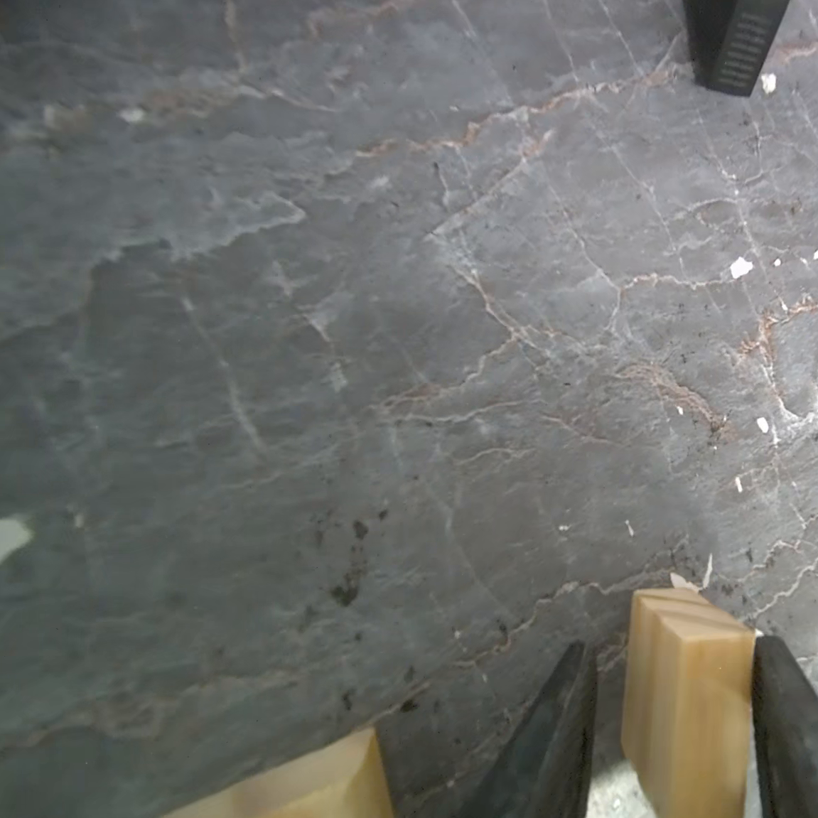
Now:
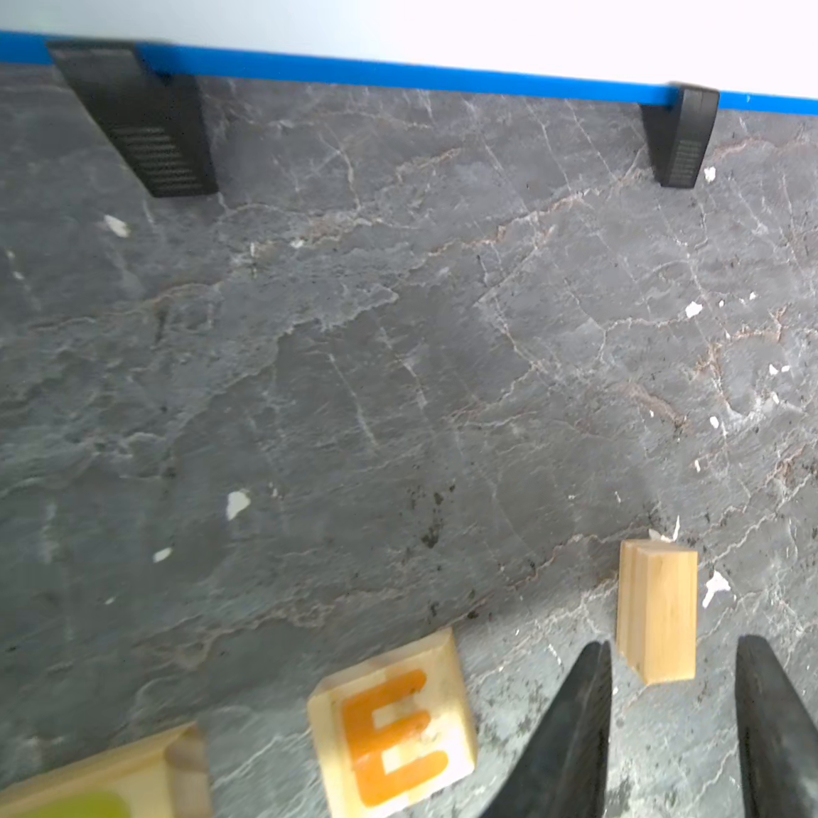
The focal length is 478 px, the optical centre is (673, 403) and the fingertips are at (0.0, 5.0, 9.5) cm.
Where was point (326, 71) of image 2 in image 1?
out of view
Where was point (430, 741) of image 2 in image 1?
out of view
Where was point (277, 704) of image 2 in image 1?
out of view
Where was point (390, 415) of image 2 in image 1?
[286, 400]
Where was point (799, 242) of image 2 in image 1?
out of view
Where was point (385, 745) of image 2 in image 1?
out of view
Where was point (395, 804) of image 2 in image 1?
out of view
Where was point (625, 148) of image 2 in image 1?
[657, 31]
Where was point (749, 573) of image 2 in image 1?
[800, 631]
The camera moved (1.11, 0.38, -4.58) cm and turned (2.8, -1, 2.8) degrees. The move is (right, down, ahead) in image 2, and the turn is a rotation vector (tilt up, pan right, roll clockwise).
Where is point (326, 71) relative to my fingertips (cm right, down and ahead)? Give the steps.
Same point in image 1: out of view, so can't triangulate
Depth by eye ≈ 11.8 cm
Right of the camera ≈ -8.6 cm
Down from the camera ≈ -7.7 cm
Offset = (right, down, depth) − fingertips = (-8.6, -7.7, 11.8) − (0.0, 5.0, 9.5) = (-8.6, -12.7, 2.3) cm
If I closed now, would that point be between the fingertips? no
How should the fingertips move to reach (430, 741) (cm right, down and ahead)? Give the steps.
Same point in image 1: out of view, so can't triangulate
Depth by eye ≈ 11.3 cm
Right of the camera ≈ -5.8 cm
Down from the camera ≈ 7.5 cm
Offset = (right, down, depth) − fingertips = (-5.8, 7.5, 11.3) − (0.0, 5.0, 9.5) = (-5.8, 2.5, 1.8) cm
If I closed now, would that point be between the fingertips? no
